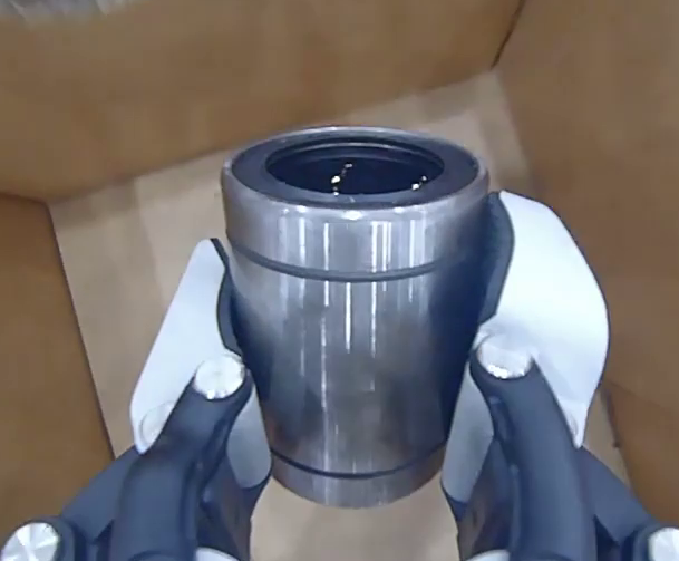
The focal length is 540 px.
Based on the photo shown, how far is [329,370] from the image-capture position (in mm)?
98

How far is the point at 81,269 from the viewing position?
10.08 inches

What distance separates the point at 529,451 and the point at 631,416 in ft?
0.551

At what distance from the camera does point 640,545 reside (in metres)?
0.070

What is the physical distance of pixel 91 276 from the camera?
0.838 ft

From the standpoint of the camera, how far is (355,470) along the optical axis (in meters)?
0.105

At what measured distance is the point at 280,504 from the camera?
0.248m

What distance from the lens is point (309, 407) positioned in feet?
0.334

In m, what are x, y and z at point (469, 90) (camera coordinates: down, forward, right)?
(-0.089, 0.243, 0.059)

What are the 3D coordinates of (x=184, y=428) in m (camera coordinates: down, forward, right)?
(0.023, 0.085, -0.024)

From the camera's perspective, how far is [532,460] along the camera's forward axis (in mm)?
76

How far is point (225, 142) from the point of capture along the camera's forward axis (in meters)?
0.240

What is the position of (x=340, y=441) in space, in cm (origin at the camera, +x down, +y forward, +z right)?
(3.0, 10.3, -0.1)
